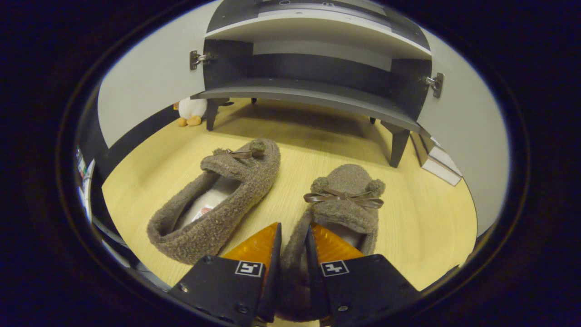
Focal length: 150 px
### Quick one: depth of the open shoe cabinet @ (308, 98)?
207 millimeters.

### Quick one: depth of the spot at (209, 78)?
253 millimeters.

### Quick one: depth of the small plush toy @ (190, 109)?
348 millimeters.

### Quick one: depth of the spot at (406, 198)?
205 millimeters.

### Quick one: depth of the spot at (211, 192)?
163 millimeters.

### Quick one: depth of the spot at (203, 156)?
263 millimeters.

